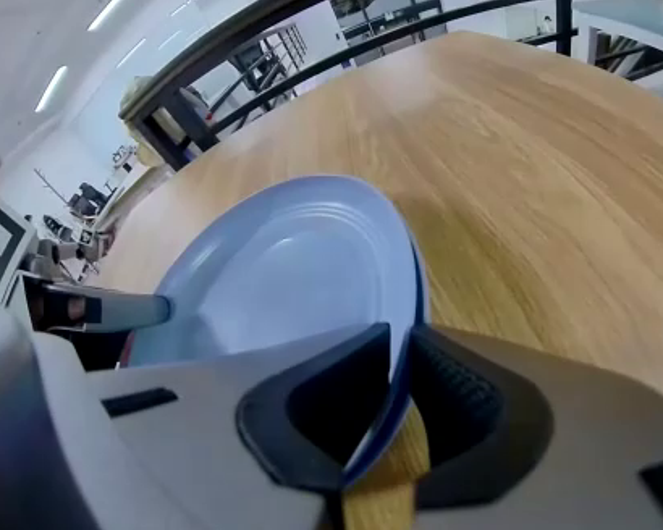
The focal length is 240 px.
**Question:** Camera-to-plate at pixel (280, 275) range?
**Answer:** 20.1 centimeters

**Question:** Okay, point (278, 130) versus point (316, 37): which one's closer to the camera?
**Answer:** Point (278, 130)

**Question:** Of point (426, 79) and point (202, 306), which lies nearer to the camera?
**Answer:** Point (202, 306)

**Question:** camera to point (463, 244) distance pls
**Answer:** 15.5 centimeters

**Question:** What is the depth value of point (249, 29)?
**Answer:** 46.0 centimeters

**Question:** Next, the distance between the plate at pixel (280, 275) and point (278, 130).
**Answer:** 37.9 centimeters

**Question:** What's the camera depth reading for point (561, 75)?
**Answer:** 15.9 centimeters

